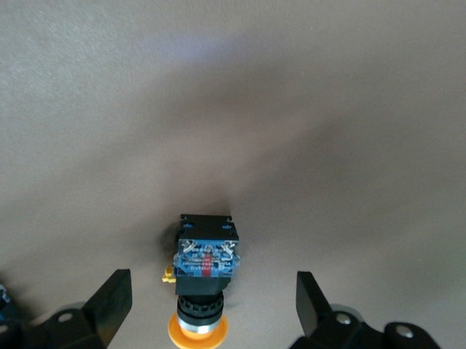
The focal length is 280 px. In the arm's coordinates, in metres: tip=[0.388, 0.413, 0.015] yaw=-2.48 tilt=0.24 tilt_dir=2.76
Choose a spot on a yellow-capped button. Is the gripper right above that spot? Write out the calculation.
Yellow-capped button: pixel (206, 273)
Going straight down, the gripper lands at: (216, 278)
Offset right in the picture ≈ -0.006 m
Offset up in the picture ≈ 0.011 m
Picture right, in the arm's axes = (cos(yaw), sin(yaw)) = (cos(-2.48), sin(-2.48)) = (-0.789, -0.614)
Picture up, in the arm's axes = (-sin(yaw), cos(yaw)) = (0.614, -0.789)
Move = offset right · picture right + offset up · picture up = -0.006 · (-0.789, -0.614) + 0.011 · (0.614, -0.789) = (0.011, -0.005) m
Goal = tip + move = (0.388, 0.413) + (0.011, -0.005) = (0.399, 0.408) m
Distance to move = √(0.011² + (-0.005)²) = 0.012 m
Lined up (within 0.02 m)? 0.012 < 0.02, so yes
